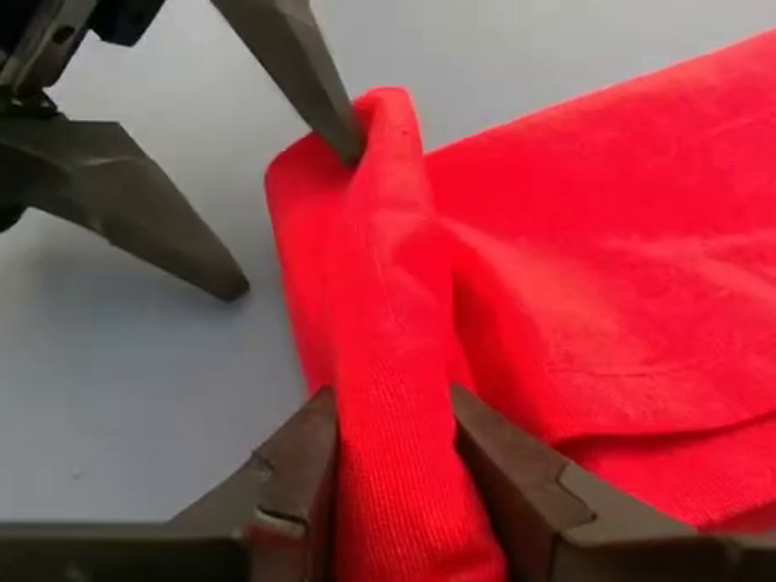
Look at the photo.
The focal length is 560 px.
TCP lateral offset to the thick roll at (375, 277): Left by 0.4 cm
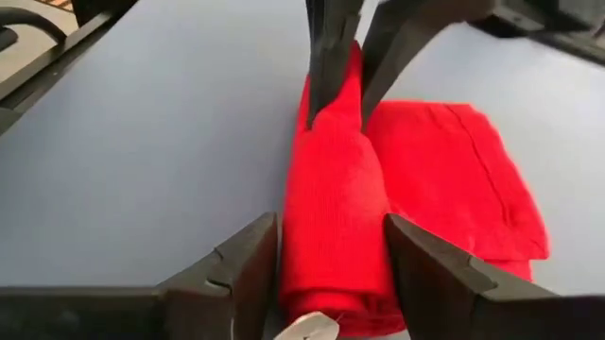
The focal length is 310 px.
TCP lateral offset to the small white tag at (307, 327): Left by 0.9 cm
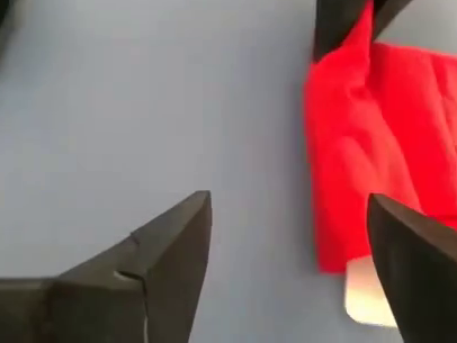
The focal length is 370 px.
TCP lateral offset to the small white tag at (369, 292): Right by 3.6 cm
